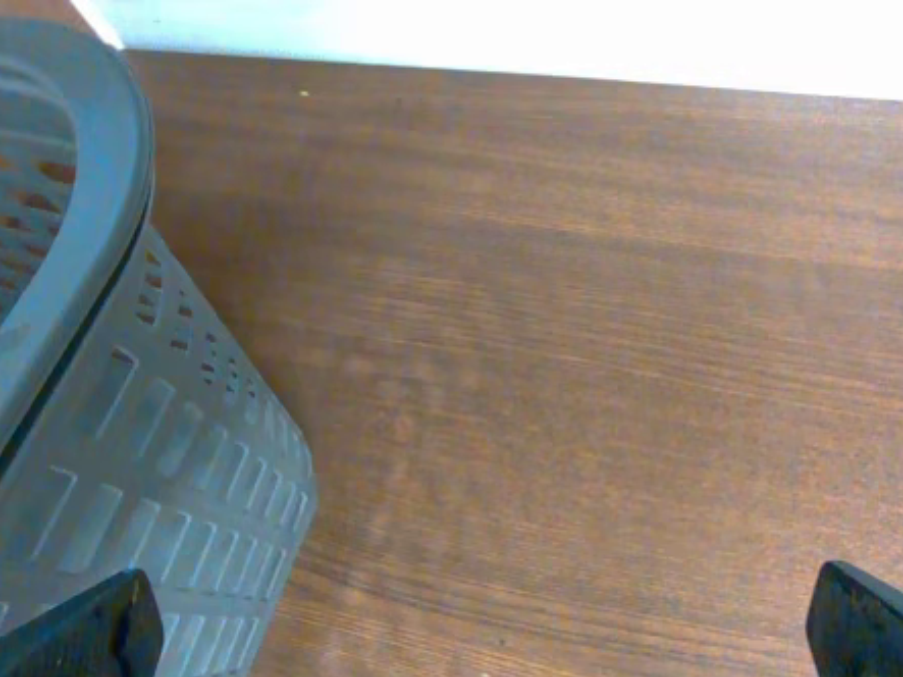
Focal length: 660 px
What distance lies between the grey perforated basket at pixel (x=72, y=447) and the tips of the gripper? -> 13.8 centimeters away.
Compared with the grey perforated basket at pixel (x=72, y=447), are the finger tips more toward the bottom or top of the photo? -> The finger tips are nearer the bottom of the photo than the grey perforated basket at pixel (x=72, y=447).
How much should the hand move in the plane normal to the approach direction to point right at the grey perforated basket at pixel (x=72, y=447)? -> Go 11.1 centimeters to the left and 2.4 centimeters down.
